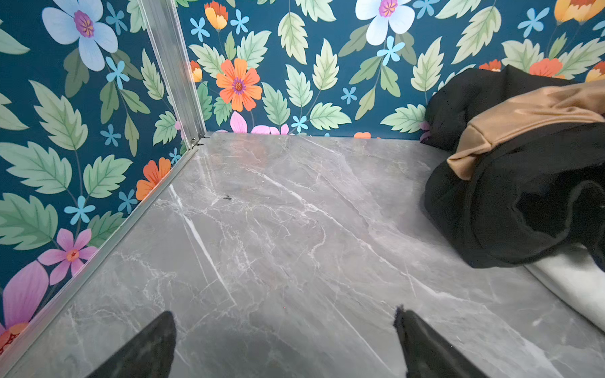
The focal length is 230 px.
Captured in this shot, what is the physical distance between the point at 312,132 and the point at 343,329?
350 mm

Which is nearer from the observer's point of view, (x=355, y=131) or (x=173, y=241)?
(x=173, y=241)

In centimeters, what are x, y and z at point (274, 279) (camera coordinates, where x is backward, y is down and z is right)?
(-20.6, 7.9, -2.7)

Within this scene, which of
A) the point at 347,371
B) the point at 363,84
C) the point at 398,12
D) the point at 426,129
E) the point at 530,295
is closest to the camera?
the point at 347,371

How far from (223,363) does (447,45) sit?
470 millimetres

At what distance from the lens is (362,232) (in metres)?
0.251

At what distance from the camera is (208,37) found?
377mm

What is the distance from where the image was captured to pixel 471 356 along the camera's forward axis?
16.6cm

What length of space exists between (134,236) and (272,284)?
0.168 metres

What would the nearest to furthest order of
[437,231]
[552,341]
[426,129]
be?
[552,341] < [437,231] < [426,129]

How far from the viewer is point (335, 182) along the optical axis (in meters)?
0.319

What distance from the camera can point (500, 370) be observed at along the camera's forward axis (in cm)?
16.0

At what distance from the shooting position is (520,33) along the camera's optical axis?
1.137 feet

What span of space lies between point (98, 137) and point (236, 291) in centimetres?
26.9

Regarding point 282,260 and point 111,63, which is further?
point 111,63

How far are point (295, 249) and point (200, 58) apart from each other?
0.366 metres

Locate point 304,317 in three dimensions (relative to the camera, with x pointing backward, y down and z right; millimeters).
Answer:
(-181, 98, 1)

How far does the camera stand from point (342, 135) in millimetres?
455

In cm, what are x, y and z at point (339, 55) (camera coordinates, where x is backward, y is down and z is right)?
(-37.6, -20.4, 5.9)

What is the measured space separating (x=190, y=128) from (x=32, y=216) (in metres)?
0.278

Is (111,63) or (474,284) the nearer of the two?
(474,284)

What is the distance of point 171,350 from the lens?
0.290 feet

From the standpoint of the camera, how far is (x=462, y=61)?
0.369 m
